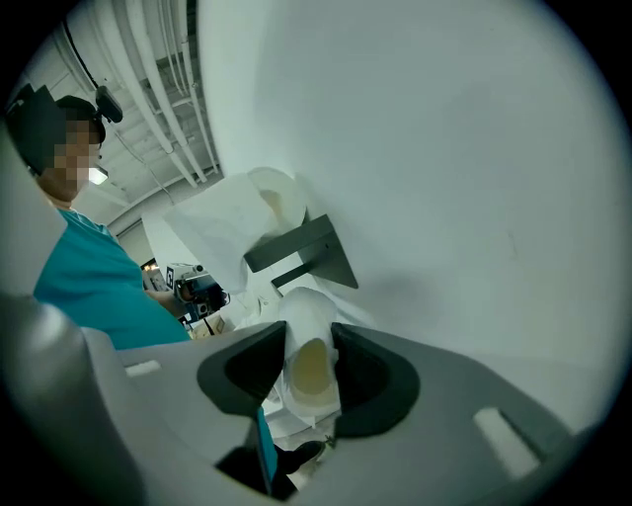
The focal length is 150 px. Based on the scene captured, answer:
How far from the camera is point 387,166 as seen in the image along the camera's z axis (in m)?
0.082

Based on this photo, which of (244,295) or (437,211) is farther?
(244,295)

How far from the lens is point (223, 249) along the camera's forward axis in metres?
0.130

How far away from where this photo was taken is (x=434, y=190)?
0.065 m

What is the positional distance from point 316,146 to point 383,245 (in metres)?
0.110

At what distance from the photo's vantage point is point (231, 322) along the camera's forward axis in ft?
6.628

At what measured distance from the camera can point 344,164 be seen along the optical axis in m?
0.111

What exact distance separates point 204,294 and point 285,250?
0.307 metres

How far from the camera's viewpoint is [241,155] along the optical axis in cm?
40.4

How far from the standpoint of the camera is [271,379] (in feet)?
0.233

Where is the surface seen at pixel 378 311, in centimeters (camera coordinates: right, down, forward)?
(7.6, 7.4, 16.2)

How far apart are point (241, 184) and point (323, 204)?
0.090 m

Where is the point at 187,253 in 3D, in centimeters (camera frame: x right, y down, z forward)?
(-187.6, 5.4, 180.7)

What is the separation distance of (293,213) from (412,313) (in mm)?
161

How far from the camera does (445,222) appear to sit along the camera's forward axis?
0.067 m

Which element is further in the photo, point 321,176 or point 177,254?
point 177,254

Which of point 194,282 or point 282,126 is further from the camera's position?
point 194,282

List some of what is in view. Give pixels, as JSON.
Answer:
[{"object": "holder", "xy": [301, 252]}]
